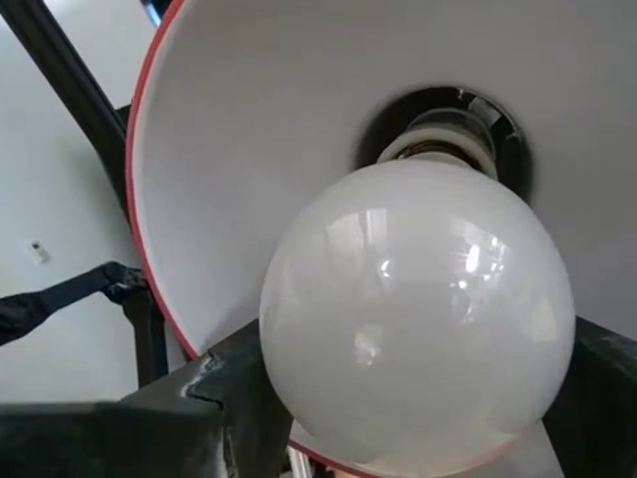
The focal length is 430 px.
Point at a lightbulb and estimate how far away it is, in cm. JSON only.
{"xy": [420, 312], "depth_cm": 6.7}
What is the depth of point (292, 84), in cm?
13.6
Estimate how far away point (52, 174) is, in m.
2.614
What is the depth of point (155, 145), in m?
0.117
